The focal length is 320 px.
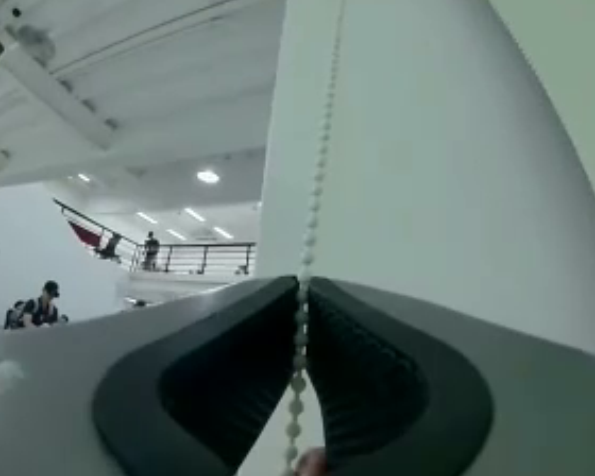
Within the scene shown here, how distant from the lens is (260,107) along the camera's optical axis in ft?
5.52

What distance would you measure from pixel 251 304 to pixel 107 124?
2449 millimetres

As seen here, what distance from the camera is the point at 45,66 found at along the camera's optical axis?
1477mm

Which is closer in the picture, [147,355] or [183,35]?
[147,355]

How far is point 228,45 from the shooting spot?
132.2cm

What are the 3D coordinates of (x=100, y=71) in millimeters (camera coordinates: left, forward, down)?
(1169, 1517, -887)

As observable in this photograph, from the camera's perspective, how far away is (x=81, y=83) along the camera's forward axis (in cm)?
162.5

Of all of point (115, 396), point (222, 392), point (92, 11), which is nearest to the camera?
point (115, 396)

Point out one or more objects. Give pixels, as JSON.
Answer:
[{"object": "bead chain", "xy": [317, 168]}]

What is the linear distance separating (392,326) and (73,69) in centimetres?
218.6

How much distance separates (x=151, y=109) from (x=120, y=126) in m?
0.40

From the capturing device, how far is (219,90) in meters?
1.63

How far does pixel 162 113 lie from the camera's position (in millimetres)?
1863

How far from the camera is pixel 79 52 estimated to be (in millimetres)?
1375

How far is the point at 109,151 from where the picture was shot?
2.03 m

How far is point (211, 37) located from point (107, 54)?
647mm

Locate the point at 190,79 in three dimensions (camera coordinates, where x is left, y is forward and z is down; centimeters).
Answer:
(60.7, 155.9, -83.7)

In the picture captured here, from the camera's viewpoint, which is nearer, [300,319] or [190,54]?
[300,319]
